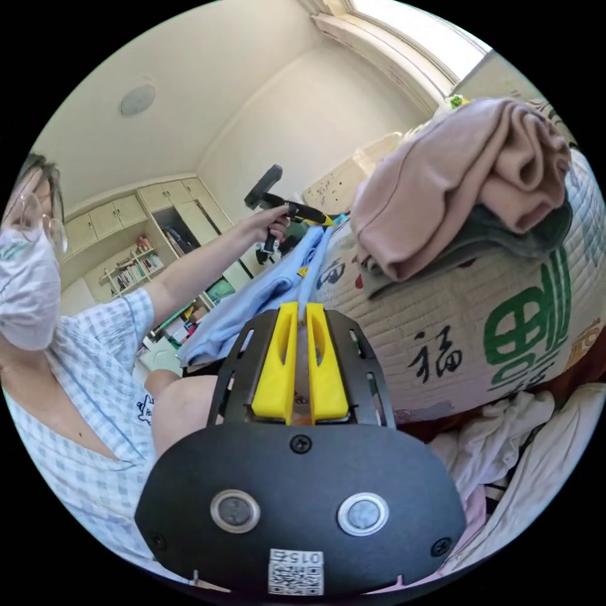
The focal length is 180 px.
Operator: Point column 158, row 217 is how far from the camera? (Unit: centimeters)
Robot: 211
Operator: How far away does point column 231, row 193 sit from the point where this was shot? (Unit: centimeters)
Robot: 274
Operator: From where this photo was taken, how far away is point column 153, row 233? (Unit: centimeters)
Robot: 210
